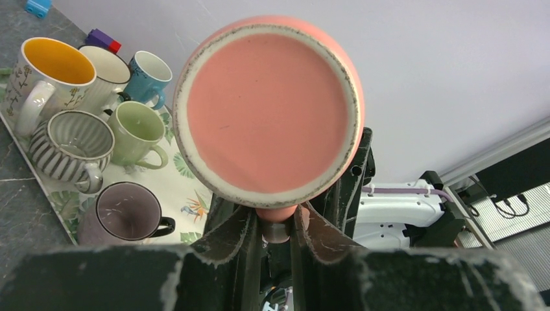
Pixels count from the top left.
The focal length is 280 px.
Input: When the green mug at (134, 122) is moved to the dark blue mug at (152, 72), is the motion up or down in the image?
Output: Up.
Input: So the gripper opens to 4 inches. Is the green mug at (134, 122) narrow enough for it?
Output: Yes.
Input: Must the dark blue mug at (152, 72) go left or right to be in the horizontal centre of the picture?
Output: Right.
Input: left or right: which way should the green mug at (134, 122) move to be centred horizontally in the shot?
Output: Right.
